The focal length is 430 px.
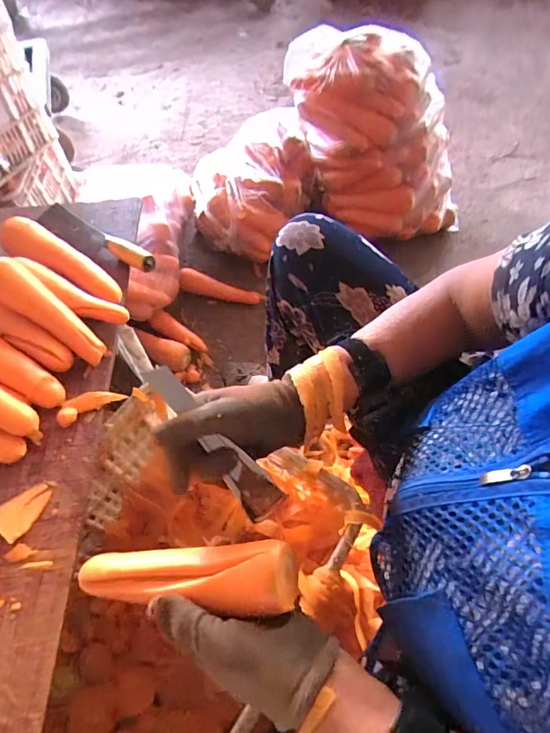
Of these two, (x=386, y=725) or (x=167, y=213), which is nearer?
(x=386, y=725)

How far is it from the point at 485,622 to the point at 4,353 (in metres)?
0.579

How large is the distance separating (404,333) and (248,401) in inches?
6.64

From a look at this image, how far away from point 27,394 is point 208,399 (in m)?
0.288

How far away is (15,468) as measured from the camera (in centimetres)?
49.9

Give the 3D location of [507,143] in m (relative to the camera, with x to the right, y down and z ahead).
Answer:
(0.692, -0.663, 1.276)

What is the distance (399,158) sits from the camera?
3.091 ft

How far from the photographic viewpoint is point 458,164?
1.255 meters

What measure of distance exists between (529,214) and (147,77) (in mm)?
1398

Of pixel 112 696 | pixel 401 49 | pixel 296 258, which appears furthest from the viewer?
pixel 401 49

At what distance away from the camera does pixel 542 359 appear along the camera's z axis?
0.945 ft

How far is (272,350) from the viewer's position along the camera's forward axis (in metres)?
0.693

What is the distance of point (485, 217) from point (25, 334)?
1124 millimetres

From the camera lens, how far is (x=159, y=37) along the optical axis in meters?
1.695

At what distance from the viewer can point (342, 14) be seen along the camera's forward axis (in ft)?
5.630

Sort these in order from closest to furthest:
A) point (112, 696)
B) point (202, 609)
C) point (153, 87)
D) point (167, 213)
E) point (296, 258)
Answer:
1. point (202, 609)
2. point (296, 258)
3. point (112, 696)
4. point (167, 213)
5. point (153, 87)

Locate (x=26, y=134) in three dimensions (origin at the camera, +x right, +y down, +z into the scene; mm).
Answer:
(-520, -485, 898)

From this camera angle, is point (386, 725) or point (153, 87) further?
point (153, 87)

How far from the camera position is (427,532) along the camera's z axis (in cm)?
32.1

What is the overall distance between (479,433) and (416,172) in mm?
823

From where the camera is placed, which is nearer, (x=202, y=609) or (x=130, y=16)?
(x=202, y=609)

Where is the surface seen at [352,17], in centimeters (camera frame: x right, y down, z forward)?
(32.1, -144.5, 177.8)

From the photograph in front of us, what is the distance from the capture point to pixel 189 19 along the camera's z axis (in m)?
1.695
